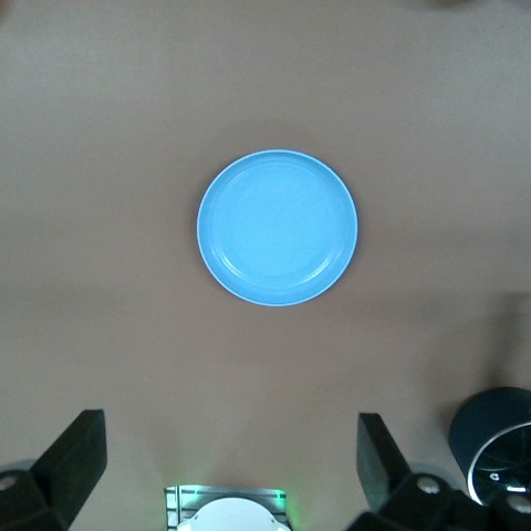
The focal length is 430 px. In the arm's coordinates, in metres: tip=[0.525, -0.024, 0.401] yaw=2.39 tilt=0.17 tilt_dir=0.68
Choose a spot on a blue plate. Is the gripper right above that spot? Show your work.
Blue plate: pixel (277, 220)
Spot straight below the gripper: (259, 225)
Error right in the picture: about 0.022 m
Error up in the picture: about 0.006 m
Picture right, in the arm's axes = (cos(yaw), sin(yaw)) = (cos(2.39), sin(2.39)) = (-0.731, 0.683)
Picture up, in the arm's axes = (-sin(yaw), cos(yaw)) = (-0.683, -0.731)
Move = error right * picture right + error up * picture up = 0.022 * (-0.731, 0.683) + 0.006 * (-0.683, -0.731) = (-0.020, 0.011) m
Target = tip + move = (0.525, -0.024) + (-0.020, 0.011) = (0.505, -0.013) m
Length of the move = sqrt((-0.020)^2 + 0.011^2) = 0.023 m
Lined up (within 0.02 m)? 0.023 >= 0.02, so no
